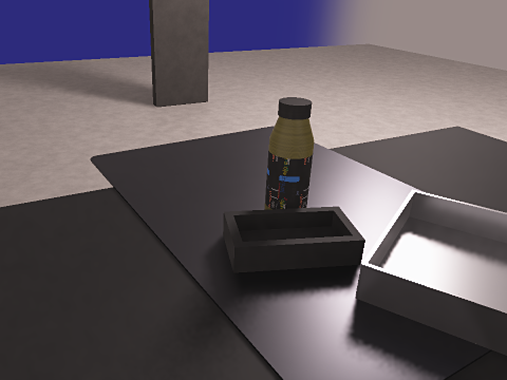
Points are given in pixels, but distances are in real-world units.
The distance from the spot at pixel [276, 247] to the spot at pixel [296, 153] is 4 inches.
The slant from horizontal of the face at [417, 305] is 90 degrees.
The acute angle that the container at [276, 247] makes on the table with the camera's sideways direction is 12 degrees.
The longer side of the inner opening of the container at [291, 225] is 4 inches.
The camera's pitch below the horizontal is 25 degrees.
